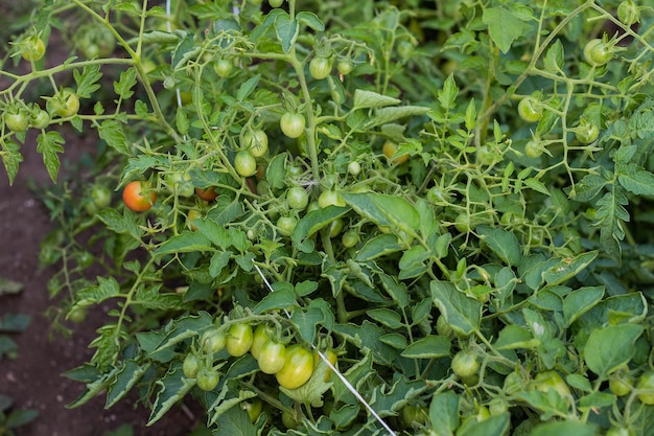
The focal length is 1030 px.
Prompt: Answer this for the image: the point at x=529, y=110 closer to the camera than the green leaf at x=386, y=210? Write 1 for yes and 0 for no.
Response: 0

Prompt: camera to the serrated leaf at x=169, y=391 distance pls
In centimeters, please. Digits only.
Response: 97.6

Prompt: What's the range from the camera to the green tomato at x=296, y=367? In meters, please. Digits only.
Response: 0.953

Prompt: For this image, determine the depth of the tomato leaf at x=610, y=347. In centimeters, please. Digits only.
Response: 86.0

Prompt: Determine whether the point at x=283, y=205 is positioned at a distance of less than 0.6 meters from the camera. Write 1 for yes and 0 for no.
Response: 0

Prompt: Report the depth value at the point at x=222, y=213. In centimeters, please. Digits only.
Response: 105.6

